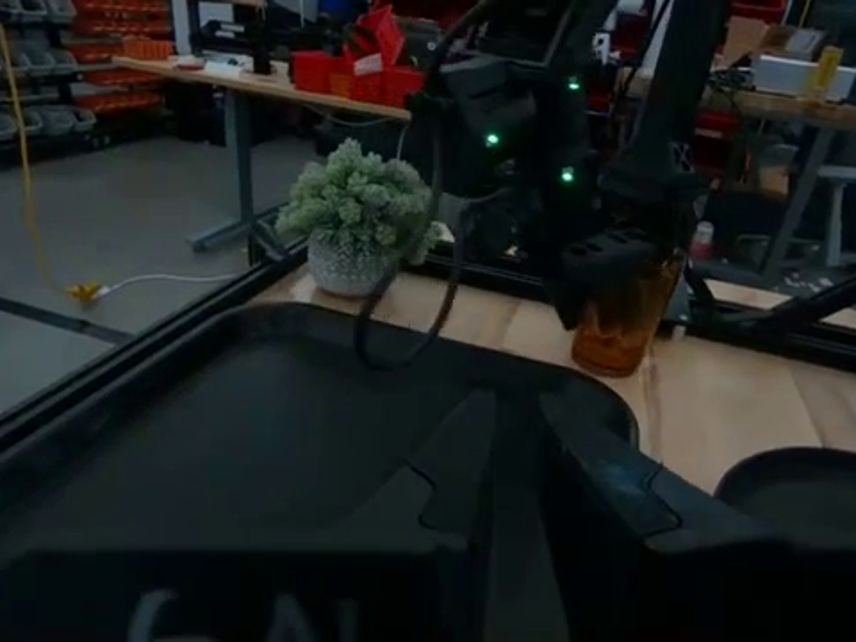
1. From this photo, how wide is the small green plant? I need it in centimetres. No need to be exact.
13 cm
